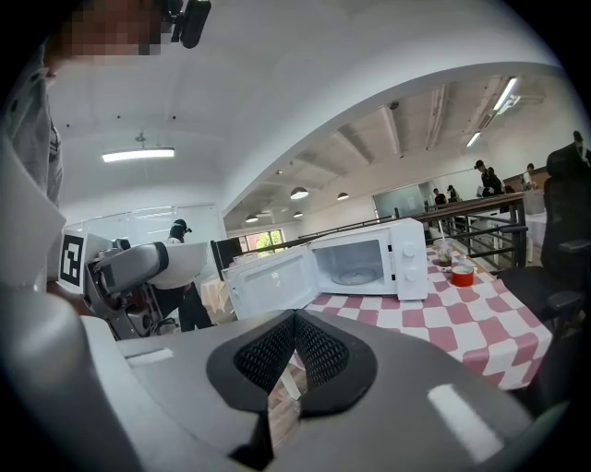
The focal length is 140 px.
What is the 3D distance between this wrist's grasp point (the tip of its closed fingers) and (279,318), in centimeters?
1.6

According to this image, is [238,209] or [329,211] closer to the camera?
[238,209]

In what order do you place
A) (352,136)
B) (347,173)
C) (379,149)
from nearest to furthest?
1. (352,136)
2. (379,149)
3. (347,173)

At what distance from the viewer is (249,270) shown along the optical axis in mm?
411

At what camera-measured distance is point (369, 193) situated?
4.92 meters

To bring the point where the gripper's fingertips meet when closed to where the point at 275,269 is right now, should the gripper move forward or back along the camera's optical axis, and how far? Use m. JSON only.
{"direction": "forward", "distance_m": 0.379}

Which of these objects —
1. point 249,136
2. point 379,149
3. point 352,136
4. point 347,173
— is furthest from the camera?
point 347,173

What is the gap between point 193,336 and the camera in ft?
0.20

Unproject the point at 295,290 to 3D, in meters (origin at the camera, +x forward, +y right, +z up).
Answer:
(0.539, -0.002, -0.214)

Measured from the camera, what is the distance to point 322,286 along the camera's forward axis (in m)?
0.61

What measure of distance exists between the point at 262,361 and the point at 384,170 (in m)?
6.02

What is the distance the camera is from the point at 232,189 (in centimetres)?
283.0

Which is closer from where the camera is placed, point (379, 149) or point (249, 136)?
point (249, 136)

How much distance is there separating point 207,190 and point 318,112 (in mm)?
3054

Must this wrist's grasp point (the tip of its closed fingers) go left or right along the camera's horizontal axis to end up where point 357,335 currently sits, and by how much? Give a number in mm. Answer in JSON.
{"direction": "right", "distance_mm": 43}

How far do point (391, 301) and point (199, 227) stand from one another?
11.864ft

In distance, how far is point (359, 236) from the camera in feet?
1.52

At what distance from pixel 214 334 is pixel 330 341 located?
69 millimetres

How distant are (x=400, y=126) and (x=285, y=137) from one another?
353.9 cm

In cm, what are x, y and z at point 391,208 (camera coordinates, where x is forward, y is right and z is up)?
(462.9, 356.8, 109.1)

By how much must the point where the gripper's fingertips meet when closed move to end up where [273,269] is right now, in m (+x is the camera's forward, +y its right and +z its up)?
(0.374, -0.072, -0.060)

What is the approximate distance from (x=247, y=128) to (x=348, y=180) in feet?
14.59

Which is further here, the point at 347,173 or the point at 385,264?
the point at 347,173

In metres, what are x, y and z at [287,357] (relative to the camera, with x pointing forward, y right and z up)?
(0.089, -0.007, -0.093)

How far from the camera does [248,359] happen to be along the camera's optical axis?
6.0cm

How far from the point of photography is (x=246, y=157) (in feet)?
7.59

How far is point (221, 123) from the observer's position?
208.5 centimetres
